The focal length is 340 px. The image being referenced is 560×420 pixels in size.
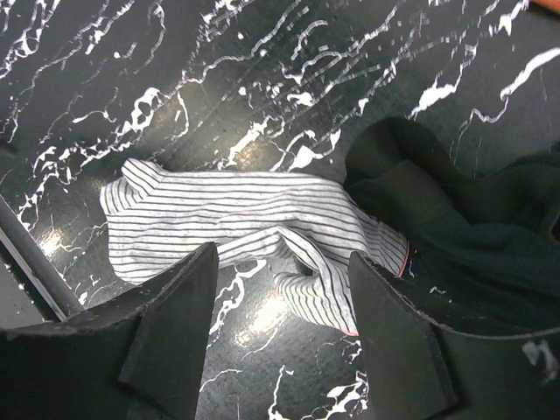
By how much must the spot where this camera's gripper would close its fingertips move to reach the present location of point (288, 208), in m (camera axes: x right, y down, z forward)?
(0.005, -0.023, 0.093)

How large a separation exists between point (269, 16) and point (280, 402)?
0.327m

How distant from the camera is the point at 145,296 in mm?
93

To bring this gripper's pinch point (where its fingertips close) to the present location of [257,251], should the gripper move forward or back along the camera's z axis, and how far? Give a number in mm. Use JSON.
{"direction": "forward", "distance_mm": 90}

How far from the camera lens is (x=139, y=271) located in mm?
272

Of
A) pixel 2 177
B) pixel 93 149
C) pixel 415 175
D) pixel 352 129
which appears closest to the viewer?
pixel 415 175

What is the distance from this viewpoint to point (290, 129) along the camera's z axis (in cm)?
28.5

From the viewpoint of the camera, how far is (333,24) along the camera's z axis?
0.909 ft

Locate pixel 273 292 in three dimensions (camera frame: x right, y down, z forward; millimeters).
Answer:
(-8, 66, 288)

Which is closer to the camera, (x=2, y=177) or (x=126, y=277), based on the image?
(x=126, y=277)

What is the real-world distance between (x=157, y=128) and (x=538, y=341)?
1.068 feet

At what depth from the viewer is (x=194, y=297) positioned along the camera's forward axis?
0.108m

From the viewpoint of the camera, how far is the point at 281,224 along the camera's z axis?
0.238 metres

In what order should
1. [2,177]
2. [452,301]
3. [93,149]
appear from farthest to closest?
[2,177] → [93,149] → [452,301]

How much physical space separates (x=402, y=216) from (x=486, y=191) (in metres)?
0.054

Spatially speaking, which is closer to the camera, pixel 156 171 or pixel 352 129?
pixel 352 129

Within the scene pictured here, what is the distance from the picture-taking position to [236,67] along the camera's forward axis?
0.973 feet

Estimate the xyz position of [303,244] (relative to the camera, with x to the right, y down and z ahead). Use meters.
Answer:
(0.012, 0.019, 0.213)

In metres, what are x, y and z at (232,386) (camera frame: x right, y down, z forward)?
(-0.045, 0.150, 0.296)

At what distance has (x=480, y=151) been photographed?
9.89 inches

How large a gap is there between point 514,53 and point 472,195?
122 millimetres

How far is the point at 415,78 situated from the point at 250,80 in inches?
5.27

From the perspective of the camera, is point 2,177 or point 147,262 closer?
point 147,262

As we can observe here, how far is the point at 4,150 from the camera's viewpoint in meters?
0.358

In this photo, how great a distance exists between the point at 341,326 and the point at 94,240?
0.842 feet

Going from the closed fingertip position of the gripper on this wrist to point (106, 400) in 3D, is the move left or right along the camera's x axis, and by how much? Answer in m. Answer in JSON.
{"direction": "left", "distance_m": 0.030}

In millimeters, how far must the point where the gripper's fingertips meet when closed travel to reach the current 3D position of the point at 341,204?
95
